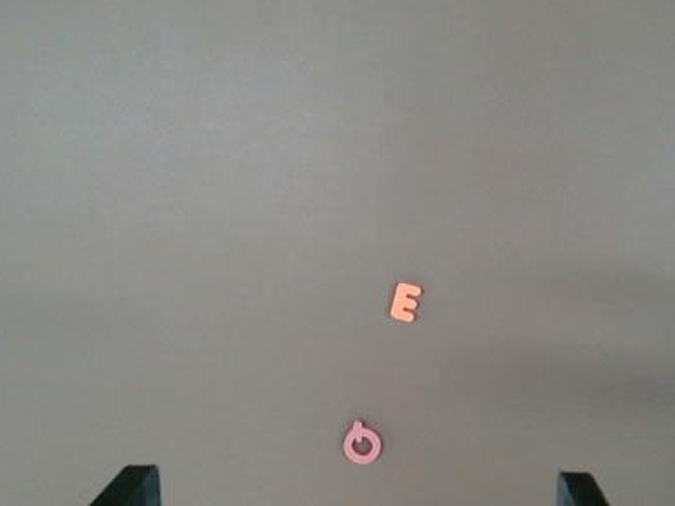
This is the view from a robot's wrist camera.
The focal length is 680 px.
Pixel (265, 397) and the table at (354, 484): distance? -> about 11.2 cm
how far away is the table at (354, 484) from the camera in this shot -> about 61.0 cm
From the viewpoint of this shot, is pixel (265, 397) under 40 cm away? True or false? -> false
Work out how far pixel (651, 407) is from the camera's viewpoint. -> about 56.7 cm
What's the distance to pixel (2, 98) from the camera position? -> about 62.1 cm
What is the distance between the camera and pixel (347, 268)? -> about 59.3 cm
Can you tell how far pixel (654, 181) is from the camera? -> about 54.9 cm
